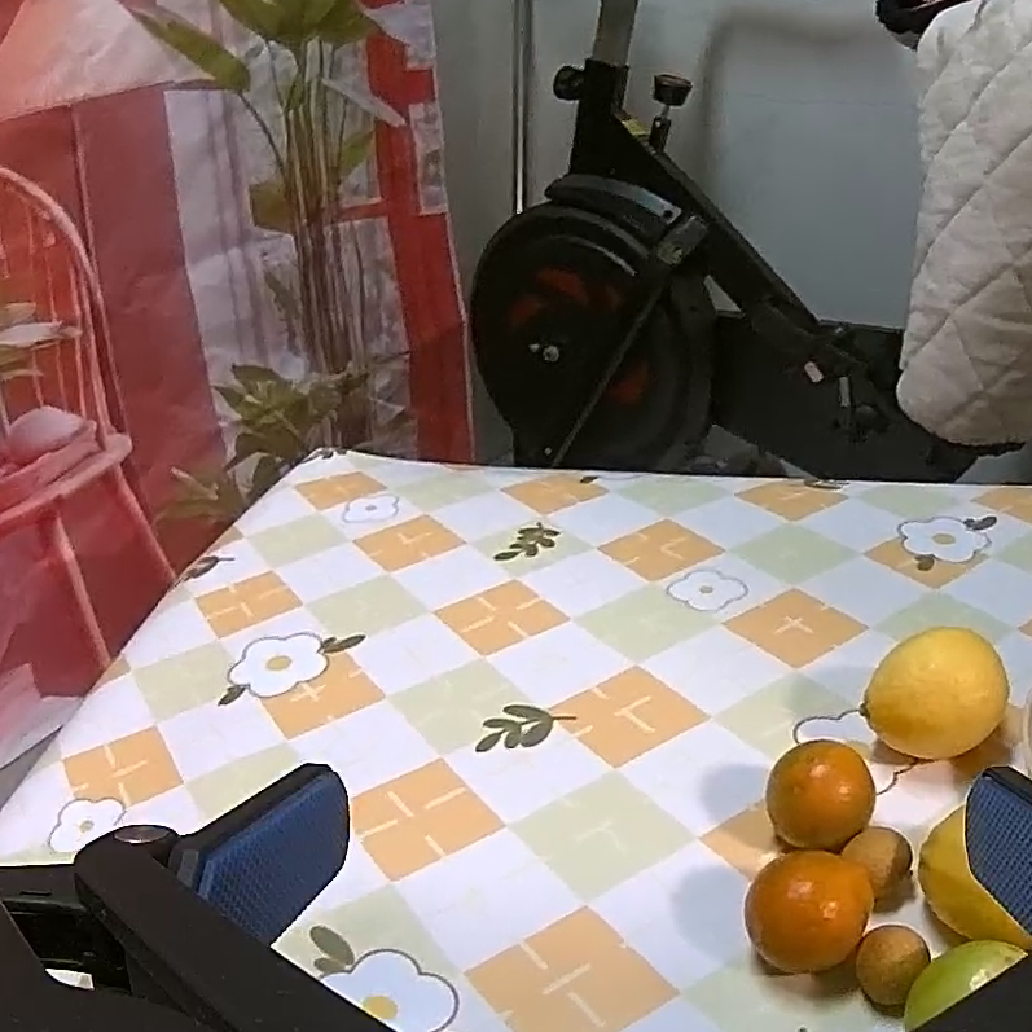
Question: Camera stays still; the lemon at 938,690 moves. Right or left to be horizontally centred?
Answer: left

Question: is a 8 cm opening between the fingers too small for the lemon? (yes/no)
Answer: no

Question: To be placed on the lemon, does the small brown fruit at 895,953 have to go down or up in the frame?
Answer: up

